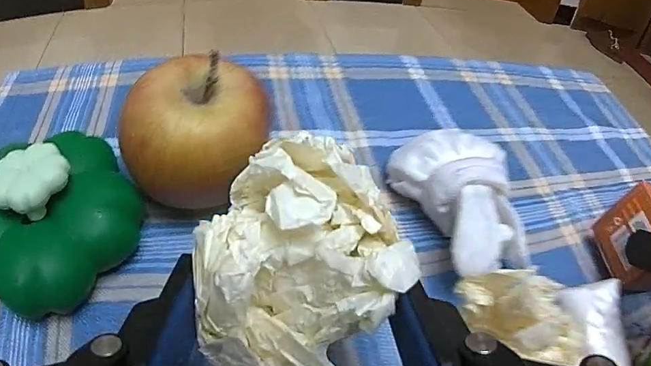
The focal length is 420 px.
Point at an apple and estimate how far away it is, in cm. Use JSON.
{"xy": [195, 138], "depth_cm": 15.9}
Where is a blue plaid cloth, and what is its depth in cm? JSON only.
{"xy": [441, 101], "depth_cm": 28.0}
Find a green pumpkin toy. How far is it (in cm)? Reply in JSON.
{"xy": [44, 223], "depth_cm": 14.5}
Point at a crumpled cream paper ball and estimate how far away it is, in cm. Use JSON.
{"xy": [305, 252], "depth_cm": 9.8}
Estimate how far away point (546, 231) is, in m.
0.206
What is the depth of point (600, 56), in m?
1.820
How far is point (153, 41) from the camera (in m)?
1.308
